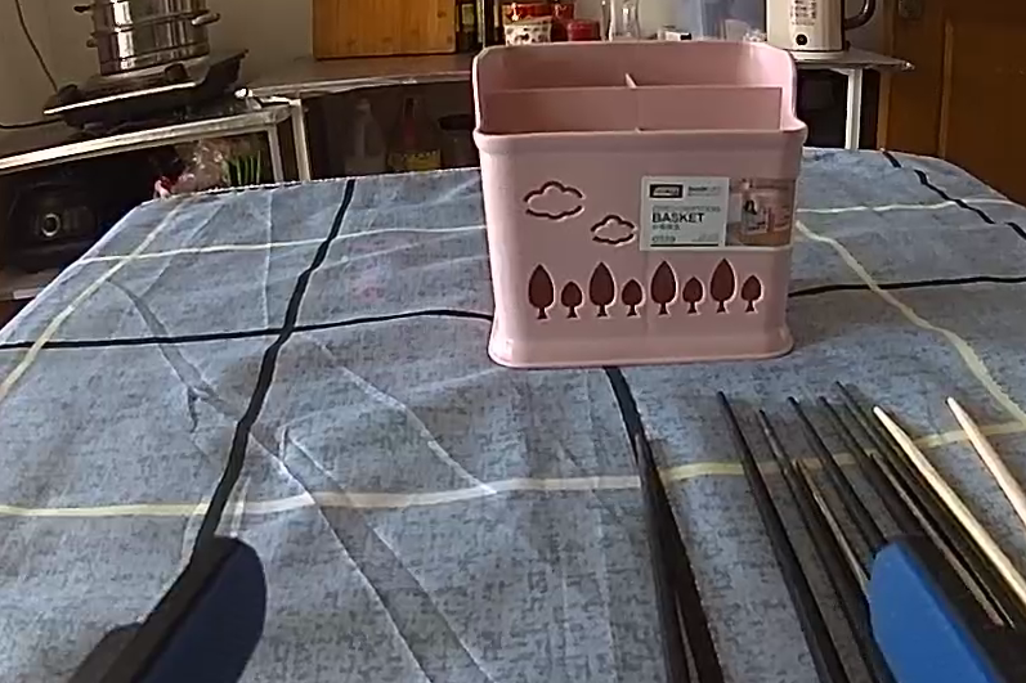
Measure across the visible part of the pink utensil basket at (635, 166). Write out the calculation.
Physical size ~ 13.8 cm
Edge pixels: (486, 208), (793, 197)
Size in pixels = sqrt((793 - 486)**2 + (208 - 197)**2) = 307 px
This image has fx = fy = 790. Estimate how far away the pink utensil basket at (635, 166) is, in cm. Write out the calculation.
Distance from the camera = focal length * physical size / size in pixels = 790 * 13.8 / 307 = 35.5 cm
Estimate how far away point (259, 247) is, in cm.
53.9
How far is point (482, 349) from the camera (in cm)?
38.8
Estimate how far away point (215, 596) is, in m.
0.09
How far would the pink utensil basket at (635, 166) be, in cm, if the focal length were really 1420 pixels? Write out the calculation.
Distance from the camera = focal length * physical size / size in pixels = 1420 * 13.8 / 307 = 63.8 cm
